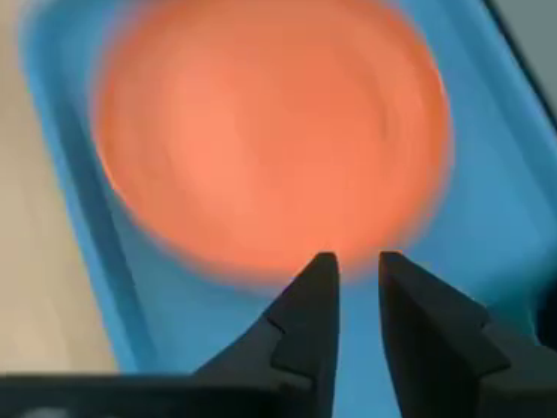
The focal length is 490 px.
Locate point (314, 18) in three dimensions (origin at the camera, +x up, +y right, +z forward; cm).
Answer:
(14.8, 2.8, 37.4)

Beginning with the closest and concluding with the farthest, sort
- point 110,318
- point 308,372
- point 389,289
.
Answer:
point 308,372, point 389,289, point 110,318

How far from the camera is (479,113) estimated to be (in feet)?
1.257

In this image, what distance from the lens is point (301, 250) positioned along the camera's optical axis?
1.056 ft

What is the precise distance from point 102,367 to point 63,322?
38 mm

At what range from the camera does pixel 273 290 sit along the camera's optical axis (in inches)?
13.36

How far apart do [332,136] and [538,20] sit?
0.240 metres

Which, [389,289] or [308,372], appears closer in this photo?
[308,372]

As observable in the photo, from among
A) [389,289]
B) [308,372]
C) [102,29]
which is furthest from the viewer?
[102,29]

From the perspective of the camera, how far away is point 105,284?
0.315 m

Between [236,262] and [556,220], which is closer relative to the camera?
[236,262]

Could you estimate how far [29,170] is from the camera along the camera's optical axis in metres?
0.339

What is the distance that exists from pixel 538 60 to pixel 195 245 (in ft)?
1.116

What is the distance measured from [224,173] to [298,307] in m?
0.276

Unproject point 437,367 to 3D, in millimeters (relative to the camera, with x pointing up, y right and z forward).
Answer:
(-22, 23, 68)

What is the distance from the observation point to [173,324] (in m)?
0.328

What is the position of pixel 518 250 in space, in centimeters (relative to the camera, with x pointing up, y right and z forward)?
(-3.2, 18.6, 36.8)

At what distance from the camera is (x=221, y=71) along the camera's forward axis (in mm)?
363

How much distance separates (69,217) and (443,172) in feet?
0.883

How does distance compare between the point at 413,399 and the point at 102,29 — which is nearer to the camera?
the point at 413,399

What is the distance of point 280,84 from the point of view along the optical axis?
36.7 cm

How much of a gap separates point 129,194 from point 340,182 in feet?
0.476

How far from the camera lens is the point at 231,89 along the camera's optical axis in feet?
1.188
